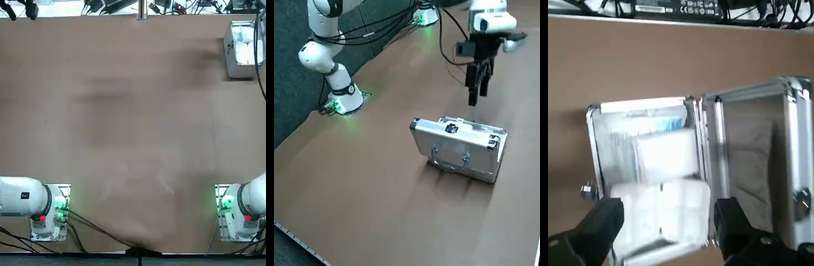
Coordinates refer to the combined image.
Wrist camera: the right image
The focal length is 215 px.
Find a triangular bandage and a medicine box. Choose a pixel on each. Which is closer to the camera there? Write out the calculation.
Triangular bandage: at (684, 213), depth ≈ 34.2 cm
Medicine box: at (760, 166), depth ≈ 26.3 cm
Depths: 26.3 < 34.2
Closer: medicine box
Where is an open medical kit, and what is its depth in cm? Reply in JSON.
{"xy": [595, 149], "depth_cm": 29.2}
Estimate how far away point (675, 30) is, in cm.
44.2
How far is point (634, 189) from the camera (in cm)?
33.2
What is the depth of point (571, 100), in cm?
38.0
